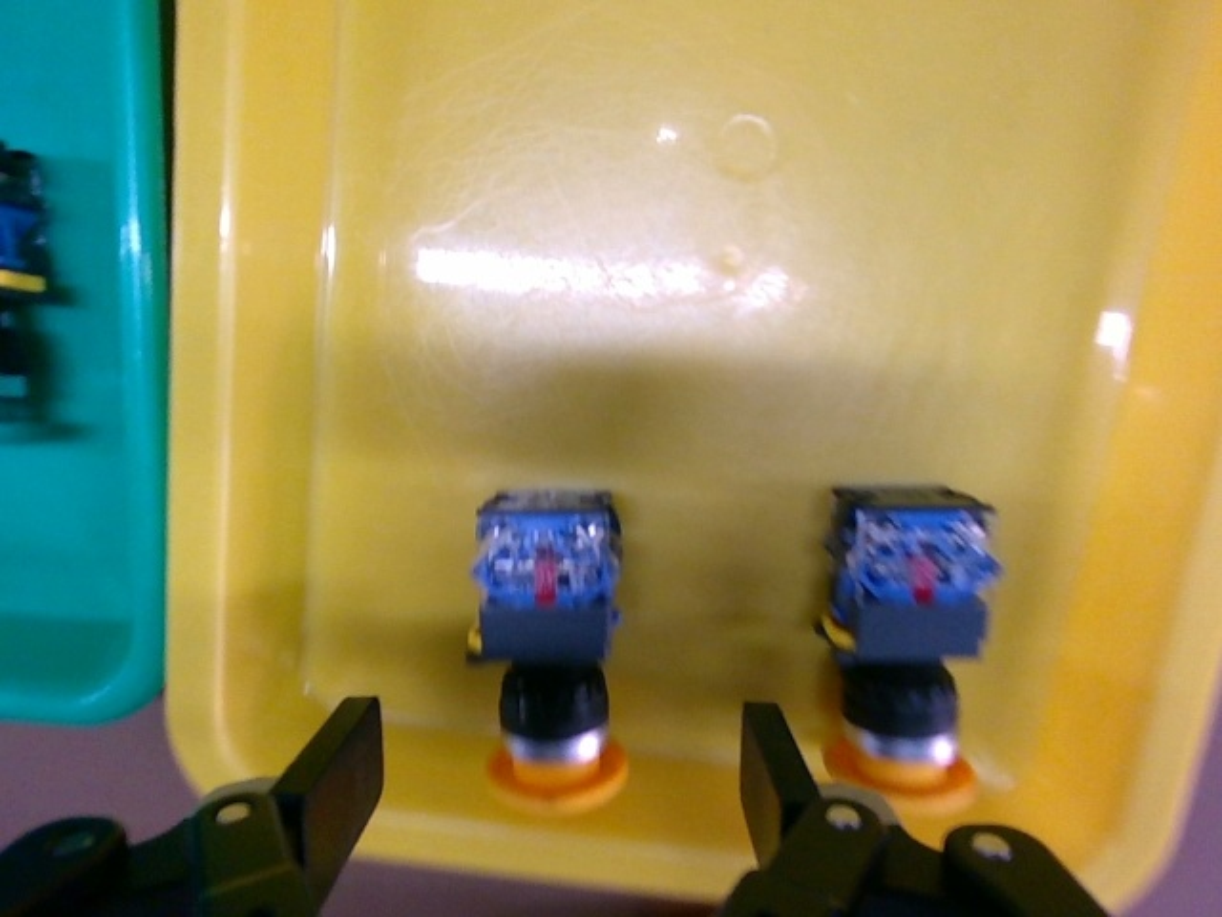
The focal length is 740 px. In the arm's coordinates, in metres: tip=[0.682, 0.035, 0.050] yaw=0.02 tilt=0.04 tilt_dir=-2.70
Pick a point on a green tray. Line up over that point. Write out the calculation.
Green tray: pixel (83, 472)
Going straight down, the gripper lands at: (575, 686)
Offset right in the picture ≈ -0.140 m
Offset up in the picture ≈ 0.052 m
Picture right, in the arm's axes = (cos(yaw), sin(yaw)) = (cos(0.02), sin(0.02)) = (1.000, 0.020)
Picture up, in the arm's axes = (-sin(yaw), cos(yaw)) = (-0.020, 1.000)
Move = offset right × picture right + offset up × picture up = -0.140 × (1.000, 0.020) + 0.052 × (-0.020, 1.000) = (-0.141, 0.049) m
Target = tip + move = (0.682, 0.035) + (-0.141, 0.049) = (0.541, 0.084) m
Distance to move = √((-0.141)² + 0.049²) = 0.149 m
Lined up before moving (within 0.02 m)? 0.149 ≥ 0.02, so no
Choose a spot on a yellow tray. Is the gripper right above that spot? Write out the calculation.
Yellow tray: pixel (715, 262)
Going straight down, the gripper lands at: (575, 686)
Offset right in the picture ≈ 0.037 m
Offset up in the picture ≈ 0.106 m
Picture right, in the arm's axes = (cos(yaw), sin(yaw)) = (cos(0.02), sin(0.02)) = (1.000, 0.020)
Picture up, in the arm's axes = (-sin(yaw), cos(yaw)) = (-0.020, 1.000)
Move = offset right × picture right + offset up × picture up = 0.037 × (1.000, 0.020) + 0.106 × (-0.020, 1.000) = (0.035, 0.107) m
Target = tip + move = (0.682, 0.035) + (0.035, 0.107) = (0.717, 0.142) m
Distance to move = √(0.035² + 0.107²) = 0.113 m
Lined up (within 0.02 m)? 0.113 ≥ 0.02, so no
